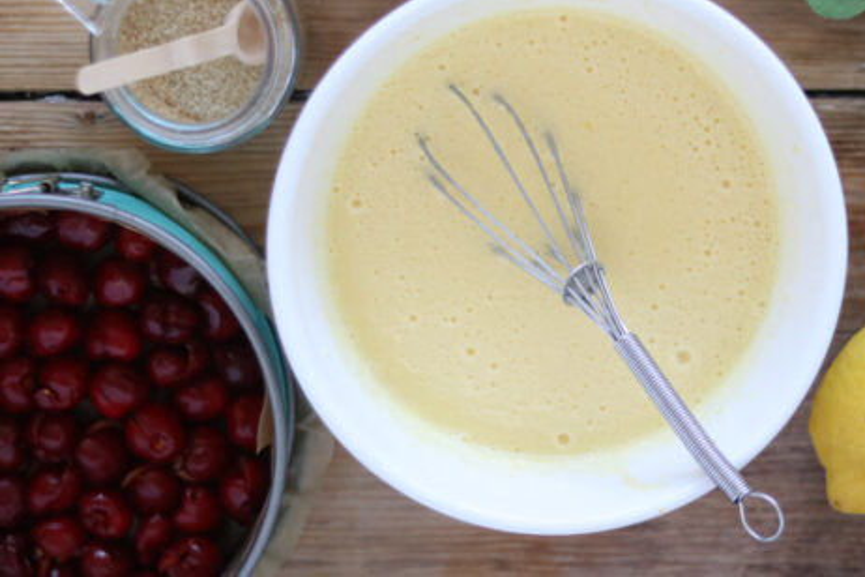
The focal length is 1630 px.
the whisk at (588, 295) to the white ceramic bowl at (605, 473) straight line (centimetres) = 7.1
lens-to-white ceramic bowl at (605, 473) distance (centimetres) = 59.8
the jar of sugar at (175, 15) depth value (centimetres) = 59.0
the whisk at (588, 295) observed depth (centimetres) = 57.3
the wooden scoop depth value (centimetres) = 56.7
